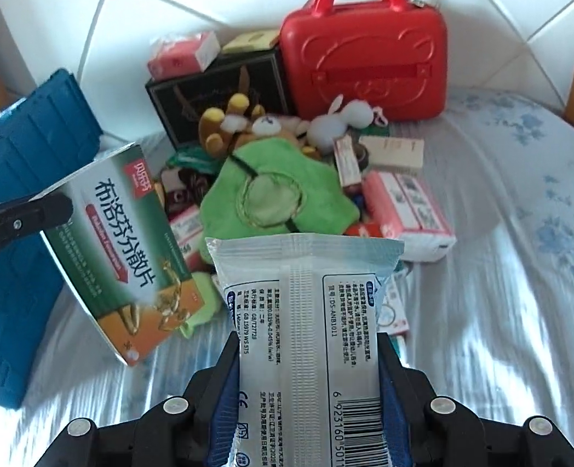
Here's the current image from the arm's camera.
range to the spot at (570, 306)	0.312 metres.
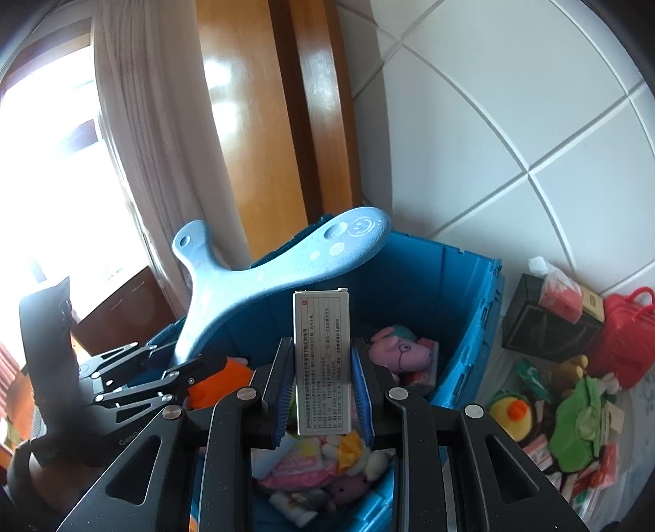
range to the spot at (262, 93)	0.487 metres.
